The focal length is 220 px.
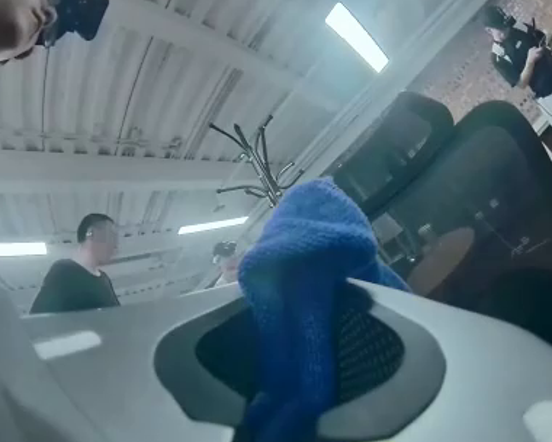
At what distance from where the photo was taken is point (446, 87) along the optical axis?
167.9cm

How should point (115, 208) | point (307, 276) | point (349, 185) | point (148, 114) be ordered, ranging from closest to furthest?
1. point (307, 276)
2. point (349, 185)
3. point (148, 114)
4. point (115, 208)

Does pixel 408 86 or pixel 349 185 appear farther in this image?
pixel 408 86

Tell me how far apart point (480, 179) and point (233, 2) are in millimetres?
1744

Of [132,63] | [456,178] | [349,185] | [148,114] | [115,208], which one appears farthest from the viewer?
[115,208]

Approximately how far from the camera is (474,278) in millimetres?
280

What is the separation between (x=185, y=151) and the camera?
7.201 feet

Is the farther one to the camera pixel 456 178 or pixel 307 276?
pixel 456 178

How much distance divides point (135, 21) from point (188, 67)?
1.892ft

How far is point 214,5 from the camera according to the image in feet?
3.343

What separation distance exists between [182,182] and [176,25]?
1.516m

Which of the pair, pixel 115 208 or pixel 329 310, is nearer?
pixel 329 310

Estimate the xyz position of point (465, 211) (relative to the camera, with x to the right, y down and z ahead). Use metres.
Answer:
(0.305, -0.001, 0.283)

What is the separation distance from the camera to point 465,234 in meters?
0.288

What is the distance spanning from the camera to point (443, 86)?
1702mm

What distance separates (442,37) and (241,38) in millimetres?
2198

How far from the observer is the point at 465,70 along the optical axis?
1461 mm

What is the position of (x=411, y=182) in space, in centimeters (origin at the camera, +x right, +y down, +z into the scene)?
(25.8, -6.5, 36.5)

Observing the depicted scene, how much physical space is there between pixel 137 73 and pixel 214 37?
631 millimetres

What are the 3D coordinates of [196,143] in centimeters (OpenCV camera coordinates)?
(-84.9, -78.3, 216.4)

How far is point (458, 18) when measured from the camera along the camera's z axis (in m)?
1.216

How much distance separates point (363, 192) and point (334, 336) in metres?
0.407

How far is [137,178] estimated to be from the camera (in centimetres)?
190.2
